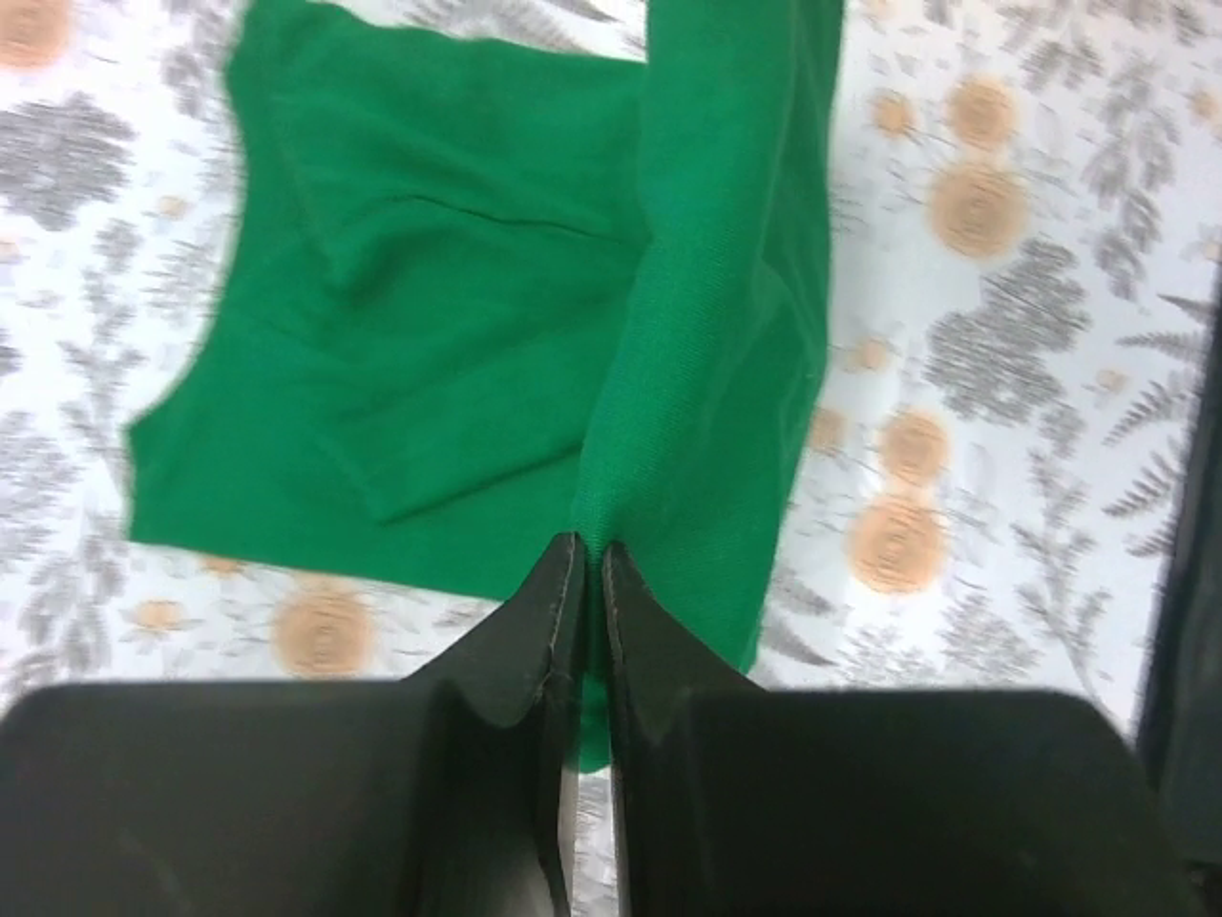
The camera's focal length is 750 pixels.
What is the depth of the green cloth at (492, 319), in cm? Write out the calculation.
Physical size: about 22.2 cm
Endpoints: (437, 589), (548, 54)
Apparent size = sqrt((548 - 437)^2 + (589 - 54)^2) = 546 px
Depth = focal length * physical size / apparent size = 750 * 22.2 / 546 = 30.5 cm
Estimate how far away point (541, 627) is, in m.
0.098
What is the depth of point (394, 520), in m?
0.291
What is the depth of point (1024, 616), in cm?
30.9
